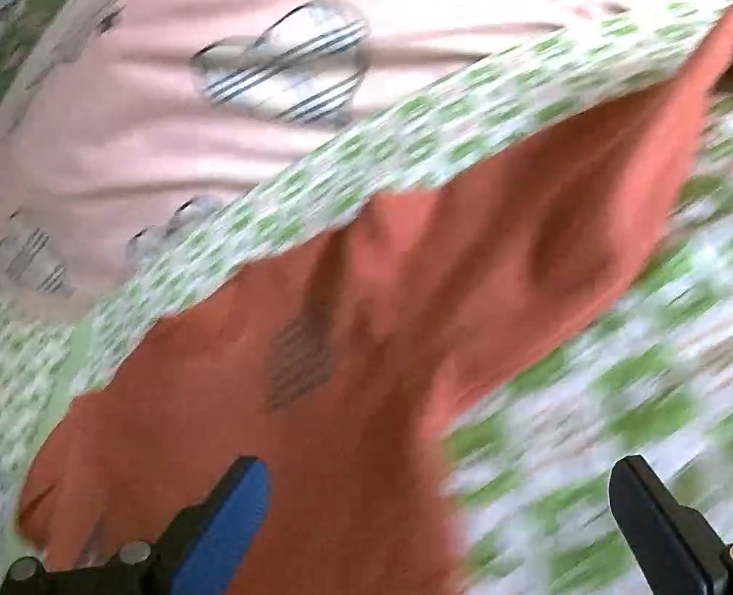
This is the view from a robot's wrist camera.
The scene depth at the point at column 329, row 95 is fifty centimetres.
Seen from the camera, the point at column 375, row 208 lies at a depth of thirty-four centimetres.
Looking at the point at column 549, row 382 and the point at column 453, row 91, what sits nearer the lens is the point at column 549, row 382.
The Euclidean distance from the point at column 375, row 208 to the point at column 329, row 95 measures twenty-four centimetres.
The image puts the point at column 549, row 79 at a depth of thirty-six centimetres.
